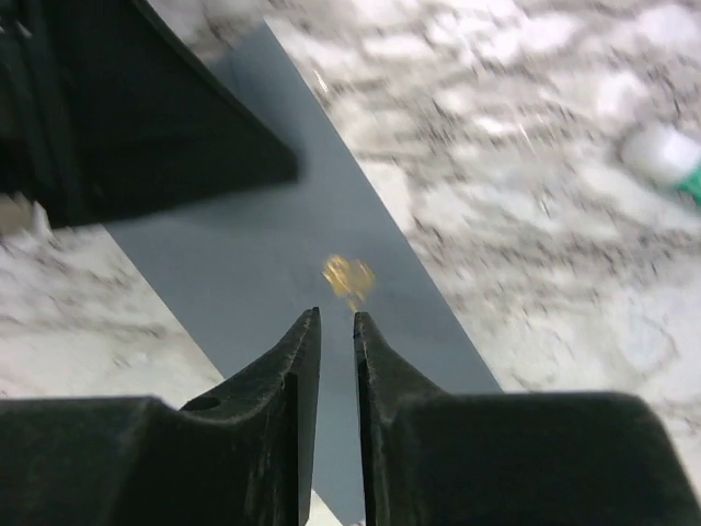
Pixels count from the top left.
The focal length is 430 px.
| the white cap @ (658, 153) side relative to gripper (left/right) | Right. |
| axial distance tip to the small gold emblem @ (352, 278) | 3.7 cm. |
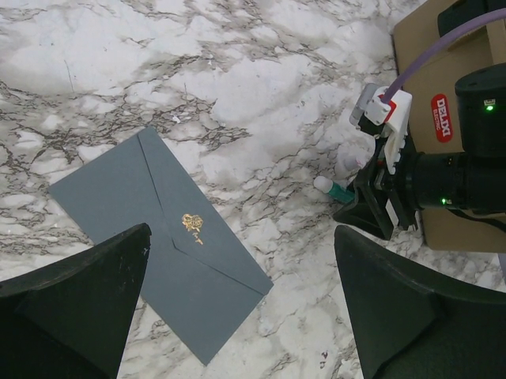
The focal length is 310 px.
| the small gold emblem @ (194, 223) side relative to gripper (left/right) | Left. |
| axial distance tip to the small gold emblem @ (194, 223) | 10.1 cm. |
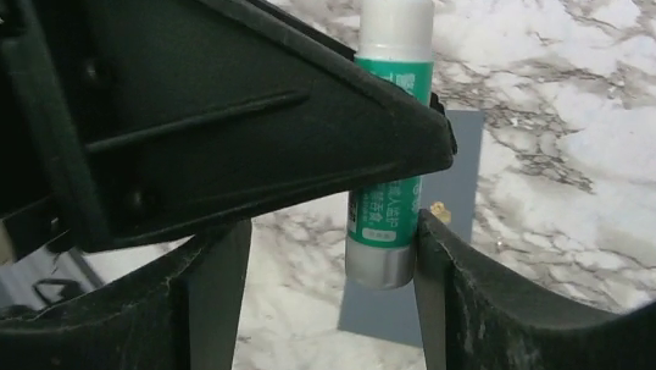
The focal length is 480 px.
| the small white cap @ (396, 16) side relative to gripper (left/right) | Right. |
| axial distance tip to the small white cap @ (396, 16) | 1.3 cm. |
